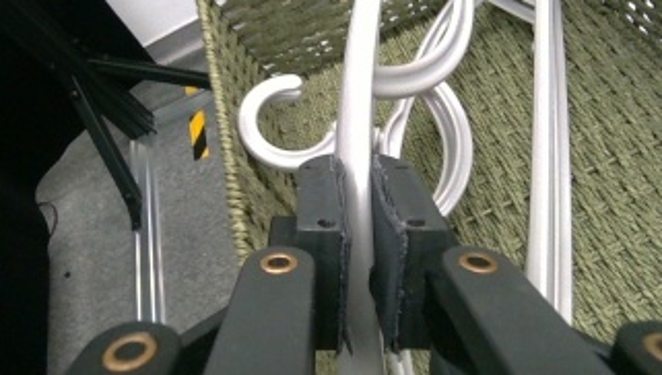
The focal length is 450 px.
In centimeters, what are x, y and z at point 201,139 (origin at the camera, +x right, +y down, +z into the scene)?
(-36.8, -13.7, 123.8)

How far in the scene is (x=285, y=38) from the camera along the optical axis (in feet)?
1.134

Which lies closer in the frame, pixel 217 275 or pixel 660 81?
pixel 660 81

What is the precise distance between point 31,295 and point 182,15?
90.9 centimetres

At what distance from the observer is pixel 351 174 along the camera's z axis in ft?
0.357

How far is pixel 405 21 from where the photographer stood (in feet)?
1.182

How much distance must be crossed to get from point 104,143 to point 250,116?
1019 millimetres

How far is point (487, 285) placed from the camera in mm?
69

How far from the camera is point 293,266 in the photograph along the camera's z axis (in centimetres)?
7.2

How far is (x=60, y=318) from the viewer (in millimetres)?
1079

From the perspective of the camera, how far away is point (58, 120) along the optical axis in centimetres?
114.2

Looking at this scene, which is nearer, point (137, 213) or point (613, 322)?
point (613, 322)

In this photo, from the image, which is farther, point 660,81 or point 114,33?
point 114,33

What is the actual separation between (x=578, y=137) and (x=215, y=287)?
869 millimetres

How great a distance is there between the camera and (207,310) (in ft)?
3.212

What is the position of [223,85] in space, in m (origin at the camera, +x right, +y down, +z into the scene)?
(-0.060, -0.057, 0.244)

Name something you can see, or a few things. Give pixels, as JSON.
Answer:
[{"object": "held hanger", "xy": [363, 75]}]
